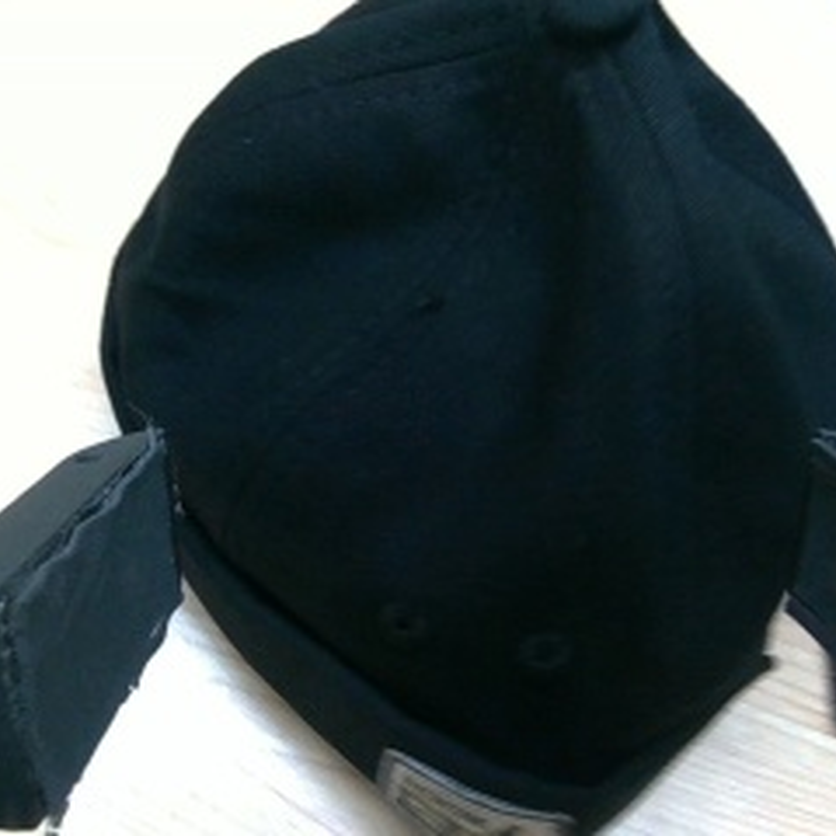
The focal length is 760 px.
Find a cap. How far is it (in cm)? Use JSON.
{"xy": [485, 339], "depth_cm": 12.8}
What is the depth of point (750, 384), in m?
0.12
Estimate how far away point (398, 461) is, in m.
0.13
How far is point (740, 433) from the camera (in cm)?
12.1
